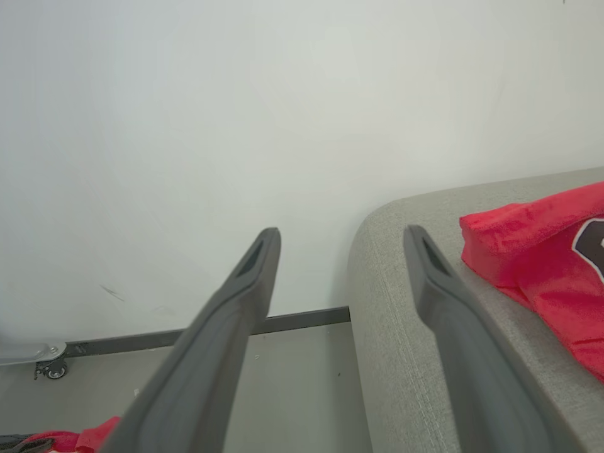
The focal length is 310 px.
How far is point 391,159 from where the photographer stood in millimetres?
499

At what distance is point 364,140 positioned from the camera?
48.3cm

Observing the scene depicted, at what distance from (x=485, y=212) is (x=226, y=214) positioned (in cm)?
42.5

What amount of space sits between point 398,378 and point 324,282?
38.5cm

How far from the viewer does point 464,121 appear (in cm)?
46.7

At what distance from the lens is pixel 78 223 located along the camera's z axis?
561 millimetres

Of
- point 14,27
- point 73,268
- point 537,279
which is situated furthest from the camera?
point 73,268

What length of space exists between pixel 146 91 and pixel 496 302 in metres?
0.506

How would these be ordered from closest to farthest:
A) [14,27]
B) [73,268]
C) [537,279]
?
[537,279]
[14,27]
[73,268]

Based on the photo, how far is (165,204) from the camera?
54.2 cm

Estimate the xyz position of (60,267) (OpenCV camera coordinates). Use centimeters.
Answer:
(-46.3, 7.9, 61.1)

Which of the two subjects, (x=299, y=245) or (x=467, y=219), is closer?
(x=467, y=219)

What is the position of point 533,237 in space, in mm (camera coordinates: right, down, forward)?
(157, 7, 195)

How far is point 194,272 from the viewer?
62.0 centimetres

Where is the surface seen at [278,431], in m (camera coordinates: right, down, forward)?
(-0.040, 0.351, 0.529)

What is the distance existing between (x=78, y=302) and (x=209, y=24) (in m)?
0.602

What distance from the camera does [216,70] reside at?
0.433m

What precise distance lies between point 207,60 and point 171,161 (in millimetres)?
165

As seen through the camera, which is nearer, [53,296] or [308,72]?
[308,72]

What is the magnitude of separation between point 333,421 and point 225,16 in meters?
0.642

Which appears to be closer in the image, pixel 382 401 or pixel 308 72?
pixel 382 401

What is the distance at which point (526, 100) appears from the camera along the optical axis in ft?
1.470

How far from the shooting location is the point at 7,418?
62.5 centimetres
